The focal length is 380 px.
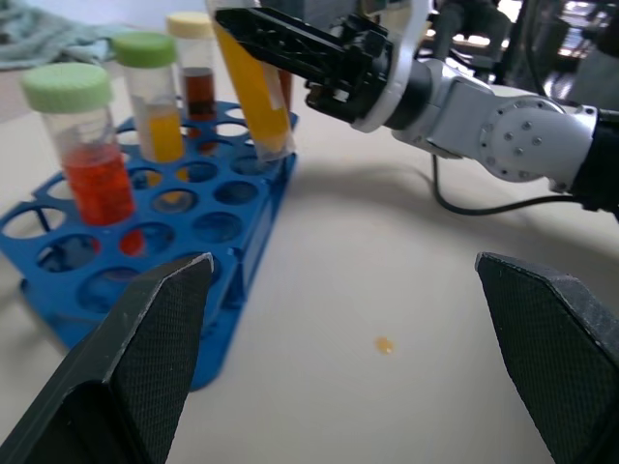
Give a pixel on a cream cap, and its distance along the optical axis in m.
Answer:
(190,25), 0.266 m

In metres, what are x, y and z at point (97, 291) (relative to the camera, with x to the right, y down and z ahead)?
(-0.097, 0.026, 0.179)

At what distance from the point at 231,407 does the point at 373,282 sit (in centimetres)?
11.3

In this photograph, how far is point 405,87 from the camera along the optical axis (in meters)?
0.24

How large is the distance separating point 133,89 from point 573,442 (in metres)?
0.25

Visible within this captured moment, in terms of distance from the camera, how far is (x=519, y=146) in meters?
0.26

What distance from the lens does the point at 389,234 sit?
0.28 metres

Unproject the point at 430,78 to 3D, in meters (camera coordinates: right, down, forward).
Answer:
(0.083, -0.106, 0.261)

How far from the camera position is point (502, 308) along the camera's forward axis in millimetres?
91

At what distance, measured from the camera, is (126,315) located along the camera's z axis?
67mm

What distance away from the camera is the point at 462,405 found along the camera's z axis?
0.18 m

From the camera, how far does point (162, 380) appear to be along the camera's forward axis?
0.07 metres

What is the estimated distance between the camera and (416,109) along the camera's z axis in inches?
10.47

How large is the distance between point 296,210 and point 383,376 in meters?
0.15

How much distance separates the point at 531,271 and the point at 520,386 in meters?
0.03

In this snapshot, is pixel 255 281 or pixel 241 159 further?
pixel 241 159

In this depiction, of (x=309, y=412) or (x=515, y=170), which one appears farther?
(x=515, y=170)

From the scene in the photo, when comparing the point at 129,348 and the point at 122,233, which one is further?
the point at 122,233
